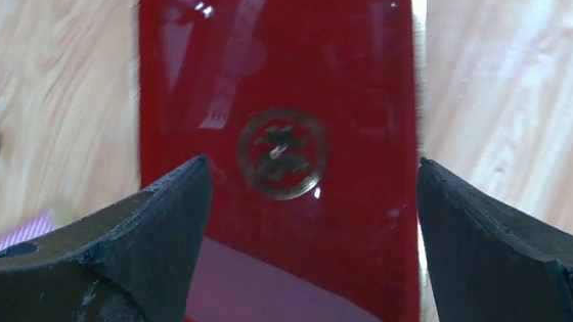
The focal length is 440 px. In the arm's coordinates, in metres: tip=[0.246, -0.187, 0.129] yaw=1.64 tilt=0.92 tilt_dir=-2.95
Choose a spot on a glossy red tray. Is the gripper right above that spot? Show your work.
Glossy red tray: at (280, 26)
Spot straight below the gripper: (343, 148)
Offset right in the picture ≈ -0.039 m
Offset up in the picture ≈ 0.074 m
Picture right, in the arm's axes = (cos(yaw), sin(yaw)) = (cos(1.64), sin(1.64)) = (-0.069, 0.998)
Picture up, in the arm's axes = (-sin(yaw), cos(yaw)) = (-0.998, -0.069)
Move = offset right · picture right + offset up · picture up = -0.039 · (-0.069, 0.998) + 0.074 · (-0.998, -0.069) = (-0.071, -0.044) m
Target = tip + move = (0.246, -0.187) + (-0.071, -0.044) = (0.175, -0.231) m
Distance to move = √((-0.071)² + (-0.044)²) = 0.084 m
Lined up (within 0.02 m)? 0.084 ≥ 0.02, so no
